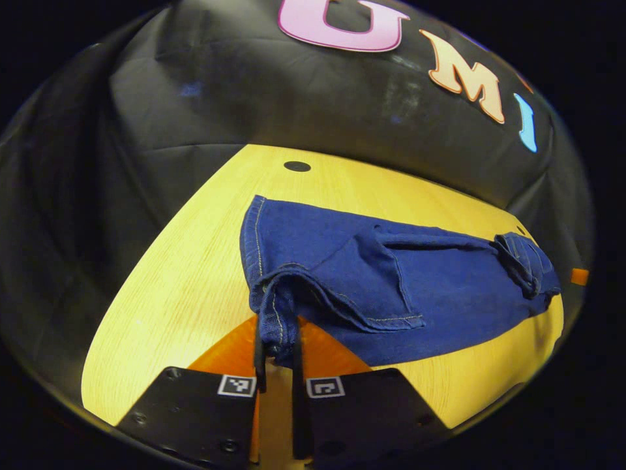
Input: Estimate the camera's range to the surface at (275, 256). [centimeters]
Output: 17.7
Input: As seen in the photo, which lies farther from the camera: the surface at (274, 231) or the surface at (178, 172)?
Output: surface at (178, 172)
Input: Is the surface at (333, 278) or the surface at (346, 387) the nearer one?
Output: surface at (346, 387)
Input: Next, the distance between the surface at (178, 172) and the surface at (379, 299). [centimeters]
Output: 46.6
